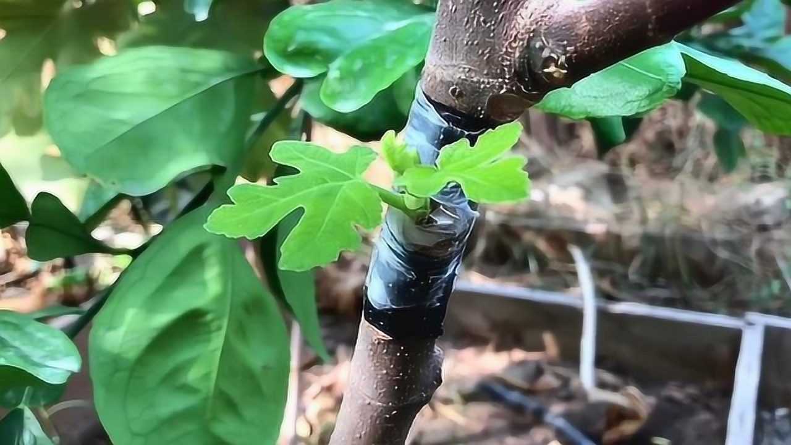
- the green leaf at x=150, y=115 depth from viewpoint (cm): 58.7
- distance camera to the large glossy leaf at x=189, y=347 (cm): 55.1
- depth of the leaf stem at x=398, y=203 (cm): 37.4
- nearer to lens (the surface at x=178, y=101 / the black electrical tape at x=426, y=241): black electrical tape at x=426, y=241
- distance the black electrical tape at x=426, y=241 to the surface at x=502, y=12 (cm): 7.9
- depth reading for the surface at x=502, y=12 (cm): 38.4
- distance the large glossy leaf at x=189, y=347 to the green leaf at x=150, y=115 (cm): 11.8
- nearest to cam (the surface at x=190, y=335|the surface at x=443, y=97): surface at x=443, y=97
